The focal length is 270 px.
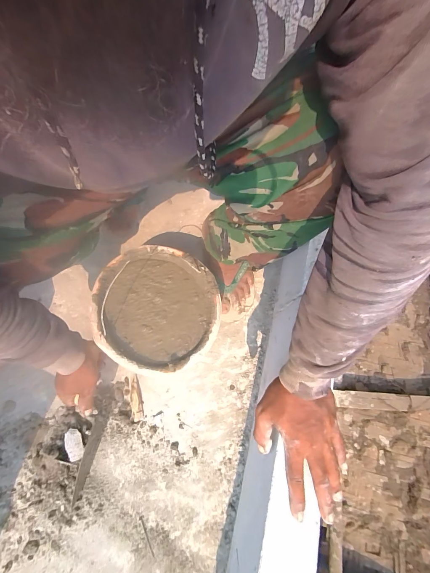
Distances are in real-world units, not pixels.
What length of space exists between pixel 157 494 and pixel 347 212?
642mm

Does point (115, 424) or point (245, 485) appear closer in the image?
point (245, 485)

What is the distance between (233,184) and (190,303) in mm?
264

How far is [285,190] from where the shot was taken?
32.6 centimetres

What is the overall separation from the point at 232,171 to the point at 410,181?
210 mm

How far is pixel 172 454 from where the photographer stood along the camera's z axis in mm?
595

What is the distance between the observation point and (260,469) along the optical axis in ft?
1.491

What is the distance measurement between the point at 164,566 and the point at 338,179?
0.735m

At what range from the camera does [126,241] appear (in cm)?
75.8

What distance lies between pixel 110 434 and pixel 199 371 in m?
0.236

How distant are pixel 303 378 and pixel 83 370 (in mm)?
380

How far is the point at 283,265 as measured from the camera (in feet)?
2.302

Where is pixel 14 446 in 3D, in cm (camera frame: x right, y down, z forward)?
(-42.2, 33.7, 57.7)

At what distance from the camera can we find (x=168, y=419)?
0.618m

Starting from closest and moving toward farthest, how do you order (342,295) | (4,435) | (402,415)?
(342,295)
(4,435)
(402,415)

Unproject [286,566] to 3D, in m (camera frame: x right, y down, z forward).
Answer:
(0.095, 0.371, 0.361)

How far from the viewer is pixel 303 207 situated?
0.352 meters

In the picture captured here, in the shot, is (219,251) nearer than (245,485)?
No

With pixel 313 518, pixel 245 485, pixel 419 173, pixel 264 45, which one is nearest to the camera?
pixel 264 45

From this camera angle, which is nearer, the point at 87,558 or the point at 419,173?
the point at 419,173

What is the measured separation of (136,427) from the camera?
1.994 ft

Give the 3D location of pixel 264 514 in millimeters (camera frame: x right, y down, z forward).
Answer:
(70, 326, 391)

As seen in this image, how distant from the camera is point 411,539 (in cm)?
99.5
